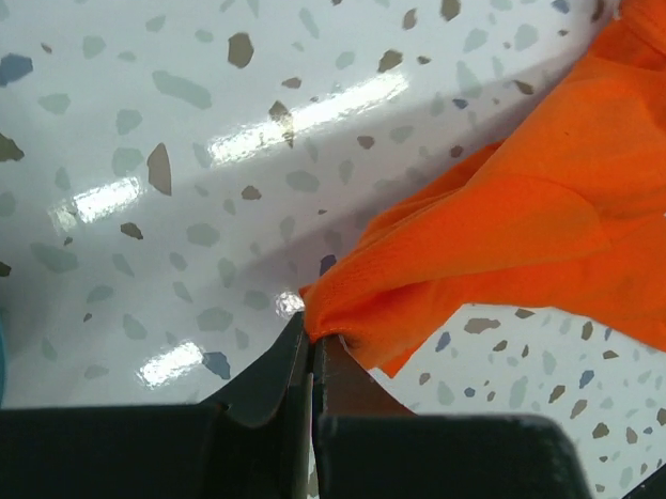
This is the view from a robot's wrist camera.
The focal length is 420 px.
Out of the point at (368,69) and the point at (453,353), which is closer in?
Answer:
the point at (368,69)
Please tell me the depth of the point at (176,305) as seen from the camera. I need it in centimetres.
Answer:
23.9 cm
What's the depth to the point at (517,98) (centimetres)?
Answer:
29.1 cm
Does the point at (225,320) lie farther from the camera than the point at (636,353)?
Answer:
no
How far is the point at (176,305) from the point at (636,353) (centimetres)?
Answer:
38.4 cm
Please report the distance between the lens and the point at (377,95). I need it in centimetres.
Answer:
26.0 cm
